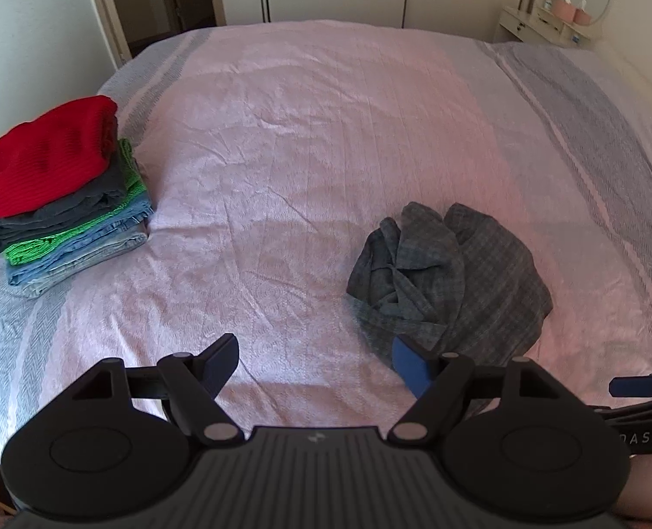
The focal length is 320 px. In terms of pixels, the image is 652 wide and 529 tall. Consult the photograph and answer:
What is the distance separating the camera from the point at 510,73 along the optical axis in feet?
2.646

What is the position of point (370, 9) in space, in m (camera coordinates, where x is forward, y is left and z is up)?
(1.434, -0.276, 1.484)

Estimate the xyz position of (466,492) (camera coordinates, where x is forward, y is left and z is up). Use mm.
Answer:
(43, -25, -40)

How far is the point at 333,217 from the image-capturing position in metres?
0.509

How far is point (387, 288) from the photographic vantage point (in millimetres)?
434

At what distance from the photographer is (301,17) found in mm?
1472

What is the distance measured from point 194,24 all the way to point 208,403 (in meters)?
3.412

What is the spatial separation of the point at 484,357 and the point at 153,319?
0.453 m

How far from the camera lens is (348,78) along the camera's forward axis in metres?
0.724

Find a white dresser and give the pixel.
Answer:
(546, 20)

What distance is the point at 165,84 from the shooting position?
0.715m

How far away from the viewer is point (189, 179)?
21.59 inches

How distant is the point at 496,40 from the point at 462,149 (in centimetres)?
159.2

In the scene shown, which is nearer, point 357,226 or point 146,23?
point 357,226

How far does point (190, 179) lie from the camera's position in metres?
0.548

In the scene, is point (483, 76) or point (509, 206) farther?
point (483, 76)

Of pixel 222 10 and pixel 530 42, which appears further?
pixel 222 10

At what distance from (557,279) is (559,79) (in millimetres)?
807
